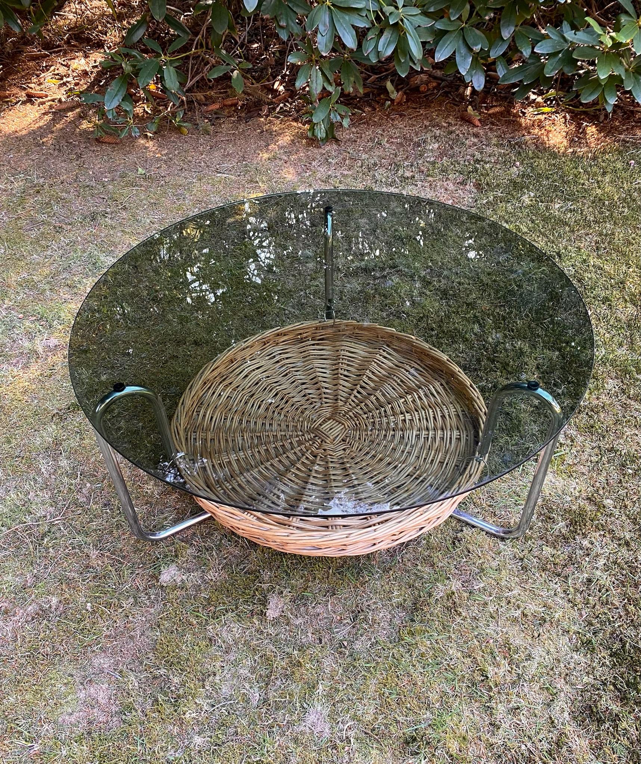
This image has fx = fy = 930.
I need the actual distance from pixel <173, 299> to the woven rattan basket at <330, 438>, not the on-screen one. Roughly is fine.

38 centimetres.

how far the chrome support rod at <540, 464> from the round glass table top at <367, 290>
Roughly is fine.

51 centimetres.

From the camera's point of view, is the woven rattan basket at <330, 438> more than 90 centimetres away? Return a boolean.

True

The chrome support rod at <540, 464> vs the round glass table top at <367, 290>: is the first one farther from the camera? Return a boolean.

False

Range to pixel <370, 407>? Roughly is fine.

168 centimetres.

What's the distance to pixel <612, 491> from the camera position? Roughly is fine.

177 centimetres.

